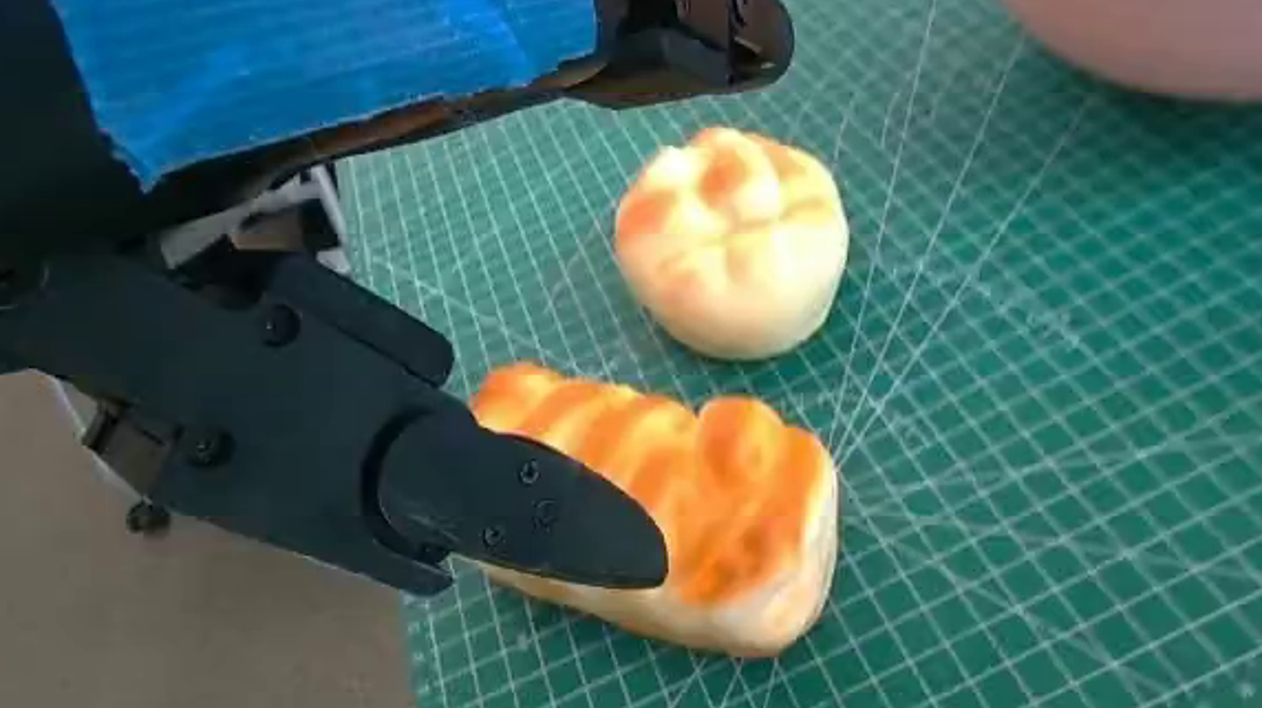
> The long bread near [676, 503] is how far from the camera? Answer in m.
0.198 m.
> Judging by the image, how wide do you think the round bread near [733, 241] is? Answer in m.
0.073 m.
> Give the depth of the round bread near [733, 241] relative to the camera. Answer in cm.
25.5 cm.
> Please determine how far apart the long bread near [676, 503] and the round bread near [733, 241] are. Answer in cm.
8.9 cm.
